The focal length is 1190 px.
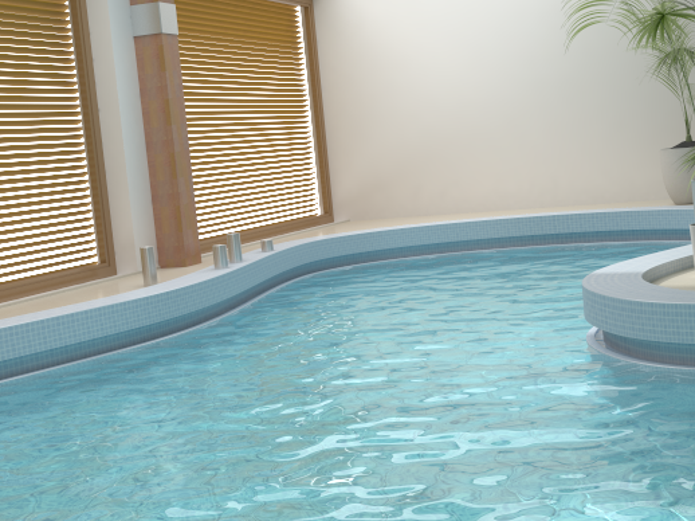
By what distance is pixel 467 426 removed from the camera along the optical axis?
5135 millimetres

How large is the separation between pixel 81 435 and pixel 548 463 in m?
2.40

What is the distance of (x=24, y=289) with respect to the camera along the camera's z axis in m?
9.96

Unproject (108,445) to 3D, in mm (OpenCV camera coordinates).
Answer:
(-1083, 837, 5484)

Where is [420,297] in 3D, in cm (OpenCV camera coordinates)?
(59, 30, 953)

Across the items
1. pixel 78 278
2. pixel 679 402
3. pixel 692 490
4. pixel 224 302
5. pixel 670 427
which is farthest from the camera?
pixel 78 278

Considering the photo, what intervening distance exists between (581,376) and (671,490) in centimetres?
197

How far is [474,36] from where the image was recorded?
15.1m

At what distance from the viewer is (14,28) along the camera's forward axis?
10.5 metres

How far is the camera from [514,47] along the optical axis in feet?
49.1

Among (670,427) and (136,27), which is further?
(136,27)

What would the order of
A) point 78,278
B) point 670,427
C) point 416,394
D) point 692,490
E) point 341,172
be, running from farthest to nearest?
point 341,172 → point 78,278 → point 416,394 → point 670,427 → point 692,490

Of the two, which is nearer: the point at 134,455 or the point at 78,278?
the point at 134,455

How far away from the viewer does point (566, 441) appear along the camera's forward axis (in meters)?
4.72

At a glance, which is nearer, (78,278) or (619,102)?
(78,278)

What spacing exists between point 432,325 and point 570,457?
3.56m

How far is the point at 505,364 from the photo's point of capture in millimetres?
6419

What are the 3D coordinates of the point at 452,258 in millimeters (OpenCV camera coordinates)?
(1101, -21, 12365)

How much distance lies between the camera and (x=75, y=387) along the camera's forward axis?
7.04 m

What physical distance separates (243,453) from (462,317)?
3.43 meters

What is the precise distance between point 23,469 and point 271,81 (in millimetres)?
10588

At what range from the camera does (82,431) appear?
5822mm

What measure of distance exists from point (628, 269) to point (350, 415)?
8.34ft
